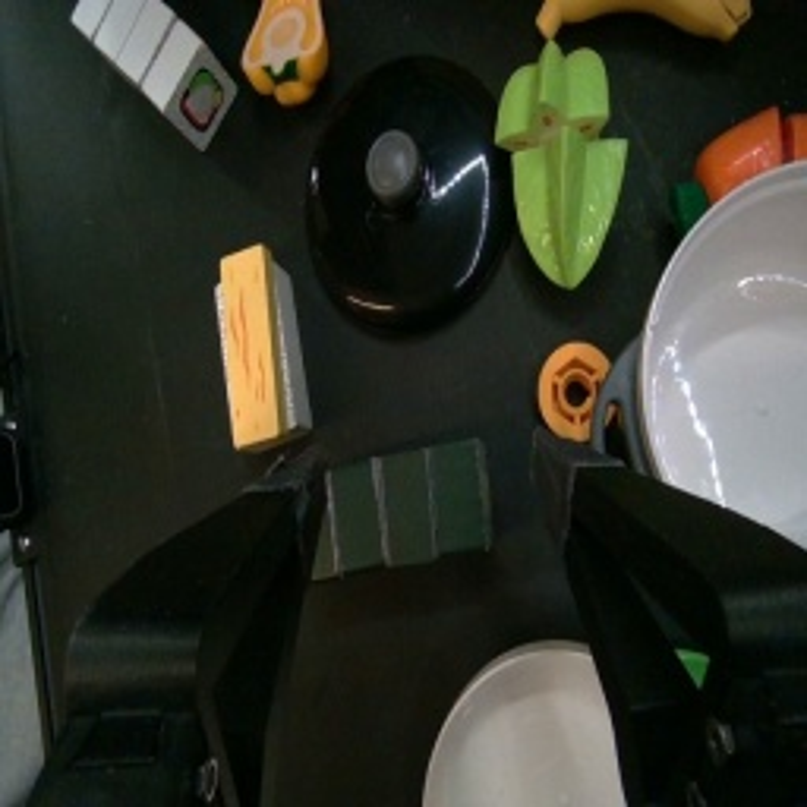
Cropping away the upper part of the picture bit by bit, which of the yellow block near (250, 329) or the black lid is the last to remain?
the yellow block

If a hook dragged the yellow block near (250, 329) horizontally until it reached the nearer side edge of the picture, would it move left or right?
left

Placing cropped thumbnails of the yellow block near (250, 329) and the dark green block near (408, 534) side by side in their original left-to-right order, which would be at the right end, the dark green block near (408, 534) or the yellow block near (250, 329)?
the dark green block

